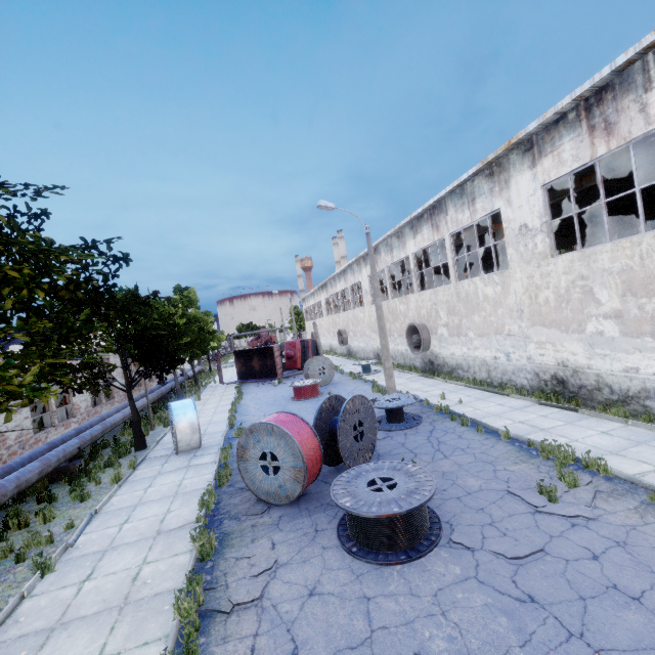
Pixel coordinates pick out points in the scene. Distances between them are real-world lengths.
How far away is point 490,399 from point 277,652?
12384 millimetres

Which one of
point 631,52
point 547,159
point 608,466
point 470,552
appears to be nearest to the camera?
point 470,552

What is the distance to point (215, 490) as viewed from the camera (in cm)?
936

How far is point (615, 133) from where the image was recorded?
30.9ft

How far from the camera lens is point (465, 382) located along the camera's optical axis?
1705 cm

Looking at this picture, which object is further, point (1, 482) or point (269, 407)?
point (269, 407)

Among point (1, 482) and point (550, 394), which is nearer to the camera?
point (1, 482)

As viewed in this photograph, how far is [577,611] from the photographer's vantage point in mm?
4297

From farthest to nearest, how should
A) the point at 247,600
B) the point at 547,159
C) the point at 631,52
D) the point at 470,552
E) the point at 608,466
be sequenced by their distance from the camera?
the point at 547,159, the point at 631,52, the point at 608,466, the point at 470,552, the point at 247,600

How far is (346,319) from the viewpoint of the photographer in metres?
37.8

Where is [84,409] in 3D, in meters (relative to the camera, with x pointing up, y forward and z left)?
(-4.97, 19.75, 14.66)

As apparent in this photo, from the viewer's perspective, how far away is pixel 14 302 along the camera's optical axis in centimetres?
481

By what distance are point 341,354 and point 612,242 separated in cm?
3348

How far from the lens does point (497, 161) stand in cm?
1359

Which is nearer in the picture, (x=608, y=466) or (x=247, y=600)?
(x=247, y=600)

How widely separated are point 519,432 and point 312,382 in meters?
12.0

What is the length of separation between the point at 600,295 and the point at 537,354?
339cm

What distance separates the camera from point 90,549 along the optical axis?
24.3ft

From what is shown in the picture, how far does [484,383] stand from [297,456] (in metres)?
12.1

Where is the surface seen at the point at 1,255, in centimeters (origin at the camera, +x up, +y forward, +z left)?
(92, 416, 414)

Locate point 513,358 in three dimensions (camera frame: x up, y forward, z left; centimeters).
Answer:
(-137, 1438, -815)

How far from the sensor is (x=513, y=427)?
35.0 feet

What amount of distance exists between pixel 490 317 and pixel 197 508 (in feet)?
45.8
